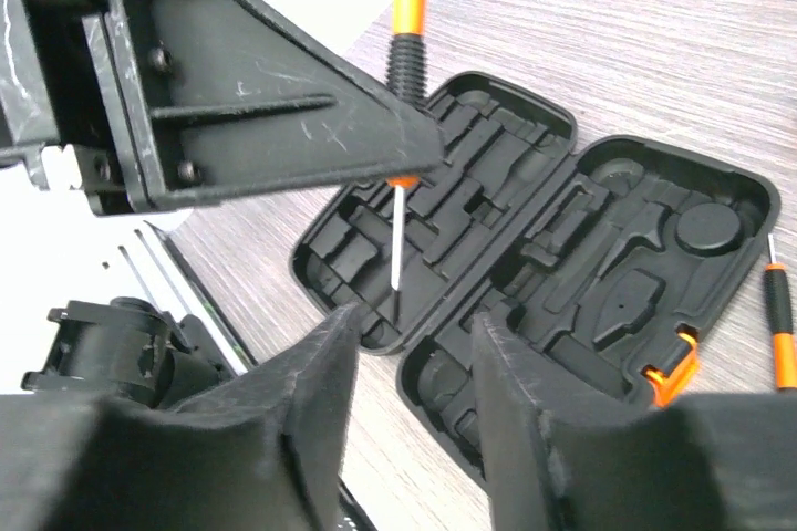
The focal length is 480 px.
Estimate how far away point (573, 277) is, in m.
0.338
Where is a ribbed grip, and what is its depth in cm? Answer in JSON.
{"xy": [405, 55], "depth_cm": 14.4}
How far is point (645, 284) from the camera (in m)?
0.299
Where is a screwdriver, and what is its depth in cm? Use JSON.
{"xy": [774, 276], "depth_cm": 29.3}
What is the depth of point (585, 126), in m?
0.414
